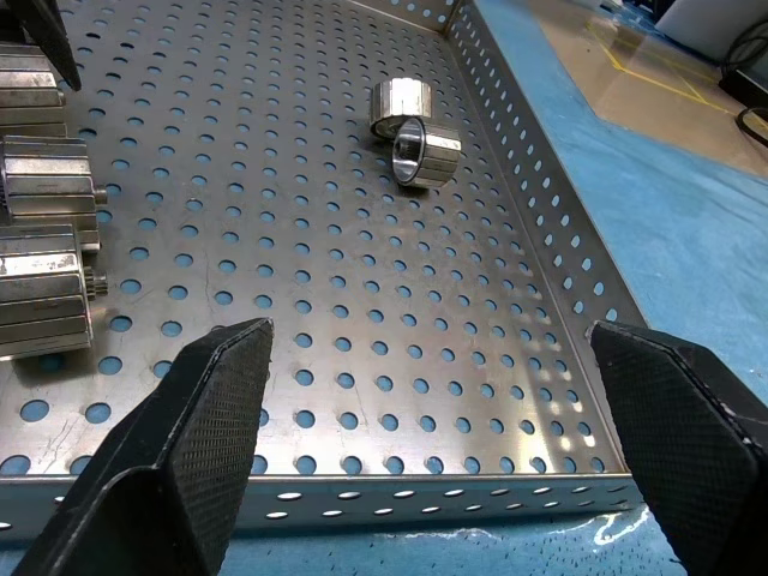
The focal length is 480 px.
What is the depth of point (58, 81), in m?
0.203
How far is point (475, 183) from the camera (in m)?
0.281
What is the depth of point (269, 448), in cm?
14.3
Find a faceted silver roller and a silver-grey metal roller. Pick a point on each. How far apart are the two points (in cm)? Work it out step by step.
Faceted silver roller: pixel (30, 95), depth ≈ 15.8 cm
Silver-grey metal roller: pixel (399, 99), depth ≈ 24.4 cm
Offset in the image plane ≈ 13.2 cm
Depth offset = 24.4 − 15.8 = 8.6 cm
Straight-line distance = √(offset in the image plane² + depth offset²) = √(13.2² + 8.6²) = 15.8 cm
